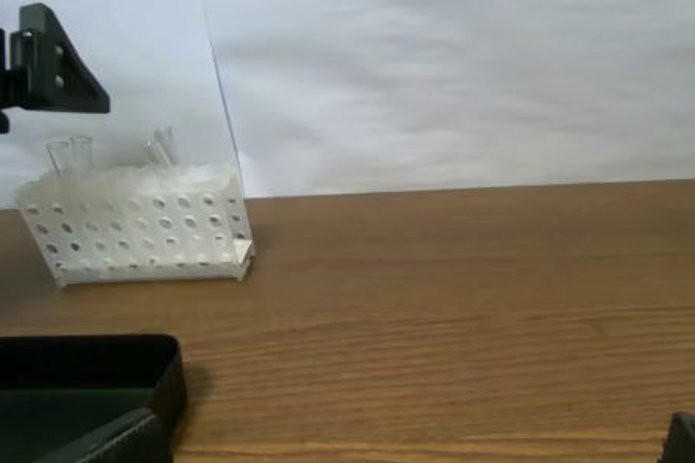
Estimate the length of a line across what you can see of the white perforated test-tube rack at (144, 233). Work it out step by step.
Physical size: about 18.8 cm
Edge pixels: (31, 233), (248, 223)
Size in the image = sqrt((248 - 31)^2 + (233 - 223)^2) = 217 px
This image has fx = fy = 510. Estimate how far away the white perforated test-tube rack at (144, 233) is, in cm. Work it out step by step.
Depth = focal length * physical size / size in the image = 510 * 18.8 / 217 = 44.2 cm
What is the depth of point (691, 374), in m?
0.342
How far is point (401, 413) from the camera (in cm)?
32.6
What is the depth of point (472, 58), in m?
0.545
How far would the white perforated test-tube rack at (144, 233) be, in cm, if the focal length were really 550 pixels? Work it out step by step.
Depth = focal length * physical size / size in the image = 550 * 18.8 / 217 = 47.6 cm
